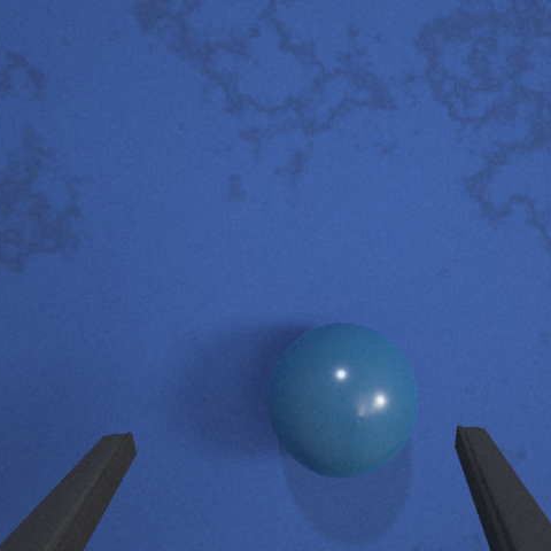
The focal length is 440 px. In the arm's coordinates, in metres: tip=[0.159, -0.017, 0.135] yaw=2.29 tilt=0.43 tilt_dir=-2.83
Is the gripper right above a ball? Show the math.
Ball: pixel (342, 400)
Where the gripper would land: (281, 380)
Offset right in the picture ≈ 0.019 m
Offset up in the picture ≈ -0.003 m
Picture right, in the arm's axes = (cos(yaw), sin(yaw)) = (cos(2.29), sin(2.29)) = (-0.659, 0.752)
Picture up, in the arm's axes = (-sin(yaw), cos(yaw)) = (-0.752, -0.659)
Move = offset right × picture right + offset up × picture up = 0.019 × (-0.659, 0.752) + (-0.003) × (-0.752, -0.659) = (-0.010, 0.016) m
New position = tip + move = (0.159, -0.017) + (-0.010, 0.016) = (0.149, -0.001) m
Distance to move = √((-0.010)² + 0.016²) = 0.019 m
Lined up (within 0.02 m)? 0.019 < 0.02, so yes
